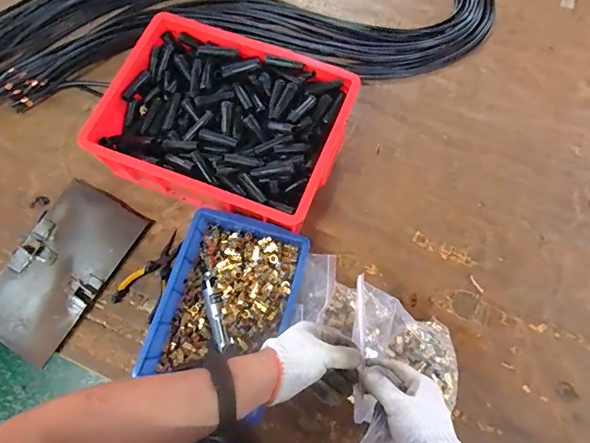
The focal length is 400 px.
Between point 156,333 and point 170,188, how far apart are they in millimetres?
274

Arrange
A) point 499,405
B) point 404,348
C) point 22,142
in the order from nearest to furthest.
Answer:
point 404,348
point 499,405
point 22,142

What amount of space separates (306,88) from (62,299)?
0.578 meters

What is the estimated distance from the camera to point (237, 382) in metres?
0.457

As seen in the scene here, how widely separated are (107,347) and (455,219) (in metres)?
0.687

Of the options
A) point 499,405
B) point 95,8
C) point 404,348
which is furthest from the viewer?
point 95,8

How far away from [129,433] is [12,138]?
2.293 feet

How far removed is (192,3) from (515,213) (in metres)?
0.861

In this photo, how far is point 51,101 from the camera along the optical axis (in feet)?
2.698

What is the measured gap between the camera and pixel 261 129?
69.4 cm

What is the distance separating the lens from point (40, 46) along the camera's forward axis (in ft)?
2.794

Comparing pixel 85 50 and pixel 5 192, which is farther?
pixel 85 50

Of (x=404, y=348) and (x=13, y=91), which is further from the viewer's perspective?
(x=13, y=91)

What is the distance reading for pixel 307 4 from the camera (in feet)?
3.091

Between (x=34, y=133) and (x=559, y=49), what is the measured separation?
1.164 meters

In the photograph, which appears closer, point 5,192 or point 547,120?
point 5,192

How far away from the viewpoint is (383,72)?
0.885 meters

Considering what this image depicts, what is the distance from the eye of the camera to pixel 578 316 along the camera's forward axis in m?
0.752

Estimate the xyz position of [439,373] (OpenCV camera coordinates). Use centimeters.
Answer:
(21.6, 22.8, 63.6)

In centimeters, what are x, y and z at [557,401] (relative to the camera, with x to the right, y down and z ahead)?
(43.4, 29.5, 71.2)

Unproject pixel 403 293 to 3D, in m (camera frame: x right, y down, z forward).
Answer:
(0.194, 0.127, 0.741)

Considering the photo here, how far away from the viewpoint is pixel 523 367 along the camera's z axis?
28.50 inches

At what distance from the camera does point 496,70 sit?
887mm
